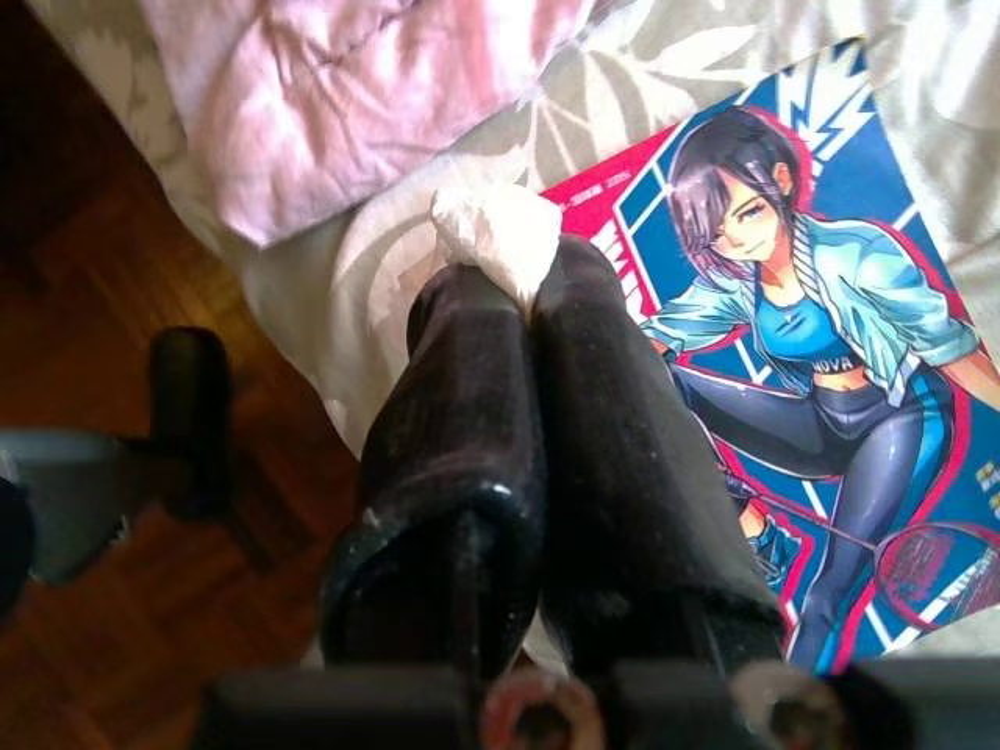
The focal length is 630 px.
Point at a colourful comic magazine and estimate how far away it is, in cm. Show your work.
Location: (761, 233)
Endpoints: (700, 112), (958, 617)
Size in the image = √((958 − 700)² + (617 − 112)²) = 567 px
Real size ≈ 20.6 cm
Depth = focal length × real size ÷ size in the image = 630 × 20.6 ÷ 567 = 22.9 cm
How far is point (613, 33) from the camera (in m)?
0.21
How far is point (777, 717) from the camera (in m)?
0.05
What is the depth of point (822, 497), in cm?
22.4
